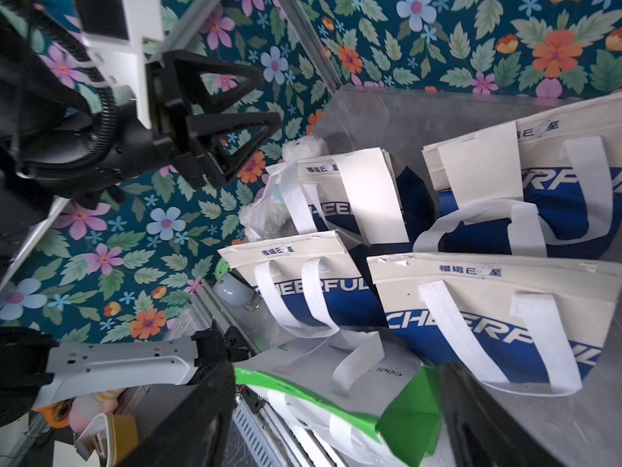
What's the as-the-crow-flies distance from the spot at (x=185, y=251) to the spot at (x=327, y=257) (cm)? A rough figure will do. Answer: 59 centimetres
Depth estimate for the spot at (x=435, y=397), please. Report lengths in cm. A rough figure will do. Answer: 36 centimetres
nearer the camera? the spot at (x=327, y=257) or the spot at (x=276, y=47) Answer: the spot at (x=327, y=257)
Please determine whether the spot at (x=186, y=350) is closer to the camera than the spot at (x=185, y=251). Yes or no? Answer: yes
